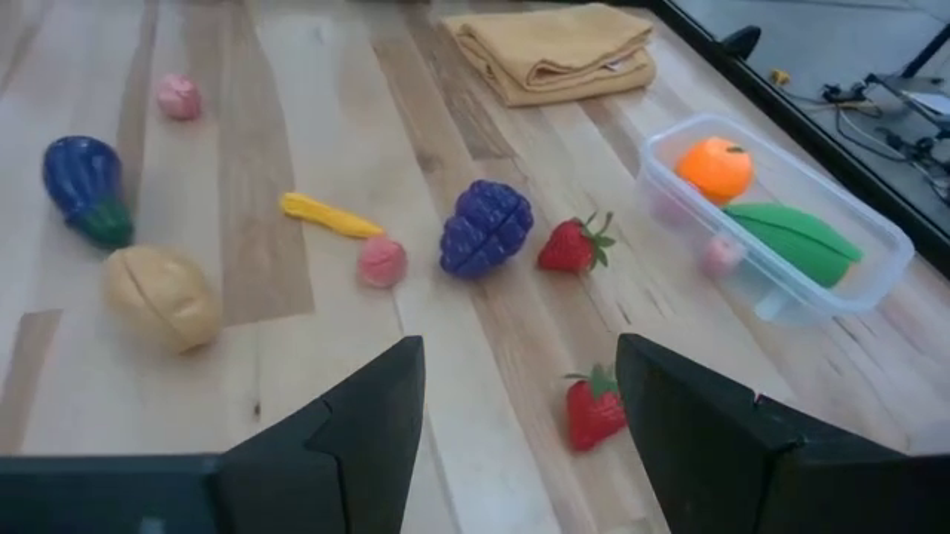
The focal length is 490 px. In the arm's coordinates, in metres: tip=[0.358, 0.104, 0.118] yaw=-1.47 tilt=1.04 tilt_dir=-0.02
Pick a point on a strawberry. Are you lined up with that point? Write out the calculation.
Strawberry: at (595, 408)
Going straight down, the gripper lands at: (436, 501)
Offset right in the image ≈ 0.071 m
Offset up in the image ≈ 0.039 m
Image right, in the arm's axes = (cos(yaw), sin(yaw)) = (cos(-1.47), sin(-1.47)) = (0.101, -0.995)
Image up, in the arm's axes = (-sin(yaw), cos(yaw)) = (0.995, 0.101)
Move = offset right * image right + offset up * image up = 0.071 * (0.101, -0.995) + 0.039 * (0.995, 0.101) = (0.046, -0.067) m
Target = tip + move = (0.358, 0.104) + (0.046, -0.067) = (0.404, 0.037) m
Distance to move = sqrt(0.046^2 + (-0.067)^2) = 0.081 m
Lined up (within 0.02 m)? 0.081 >= 0.02, so no
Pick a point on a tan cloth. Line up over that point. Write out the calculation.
Tan cloth: at (558, 54)
Going straight down, the gripper lands at: (436, 501)
Offset right in the image ≈ 0.089 m
Offset up in the image ≈ 0.379 m
Image right, in the arm's axes = (cos(yaw), sin(yaw)) = (cos(-1.47), sin(-1.47)) = (0.101, -0.995)
Image up, in the arm's axes = (-sin(yaw), cos(yaw)) = (0.995, 0.101)
Move = offset right * image right + offset up * image up = 0.089 * (0.101, -0.995) + 0.379 * (0.995, 0.101) = (0.386, -0.050) m
Target = tip + move = (0.358, 0.104) + (0.386, -0.050) = (0.744, 0.054) m
Distance to move = sqrt(0.386^2 + (-0.050)^2) = 0.389 m
Lined up to begin with (within 0.02 m)? 0.389 >= 0.02, so no
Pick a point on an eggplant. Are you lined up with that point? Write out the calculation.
Eggplant: at (80, 160)
Going straight down, the gripper lands at: (436, 501)
Offset right in the image ≈ -0.207 m
Offset up in the image ≈ 0.155 m
Image right, in the arm's axes = (cos(yaw), sin(yaw)) = (cos(-1.47), sin(-1.47)) = (0.101, -0.995)
Image up, in the arm's axes = (-sin(yaw), cos(yaw)) = (0.995, 0.101)
Move = offset right * image right + offset up * image up = -0.207 * (0.101, -0.995) + 0.155 * (0.995, 0.101) = (0.133, 0.222) m
Target = tip + move = (0.358, 0.104) + (0.133, 0.222) = (0.491, 0.326) m
Distance to move = sqrt(0.133^2 + 0.222^2) = 0.259 m
Lined up (within 0.02 m)? 0.259 >= 0.02, so no
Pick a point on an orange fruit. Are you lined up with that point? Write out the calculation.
Orange fruit: at (714, 165)
Going straight down, the gripper lands at: (436, 501)
Offset right in the image ≈ 0.190 m
Offset up in the image ≈ 0.231 m
Image right, in the arm's axes = (cos(yaw), sin(yaw)) = (cos(-1.47), sin(-1.47)) = (0.101, -0.995)
Image up, in the arm's axes = (-sin(yaw), cos(yaw)) = (0.995, 0.101)
Move = offset right * image right + offset up * image up = 0.190 * (0.101, -0.995) + 0.231 * (0.995, 0.101) = (0.249, -0.166) m
Target = tip + move = (0.358, 0.104) + (0.249, -0.166) = (0.607, -0.062) m
Distance to move = sqrt(0.249^2 + (-0.166)^2) = 0.299 m
Lined up (within 0.02 m)? 0.299 >= 0.02, so no
